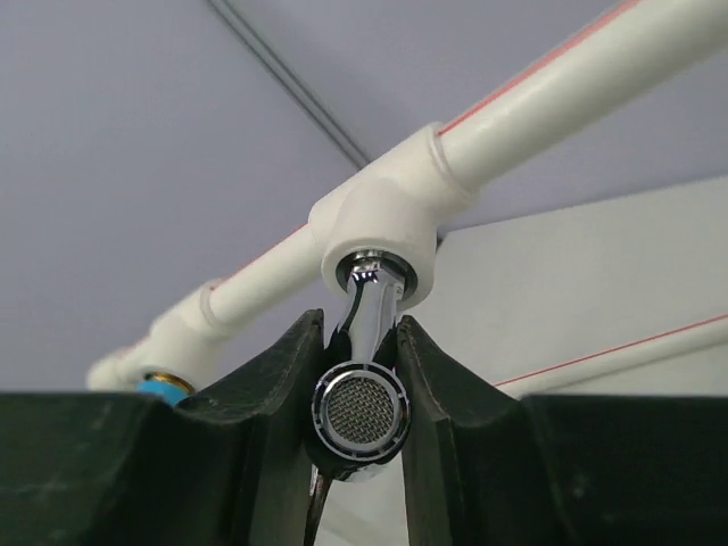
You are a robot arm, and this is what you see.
[request] First claim: the chrome faucet seen at (360, 415) is closer to the camera than the tee socket seen at (381, 222). Second claim: the tee socket seen at (381, 222) is closer to the camera than the chrome faucet seen at (360, 415). Which should be rejected, the second claim or the first claim?
A. the first claim
B. the second claim
[reply] B
[request] If the photo is cropped starting at the upper edge, would the tee socket seen at (381, 222) be removed before the chrome faucet seen at (360, 415)?
A. no
B. yes
[reply] B
[request] If a gradient fades the image to black at its top edge, which of the tee socket seen at (381, 222) or the chrome faucet seen at (360, 415) would be dimmed more?
A. the chrome faucet
B. the tee socket
[reply] B
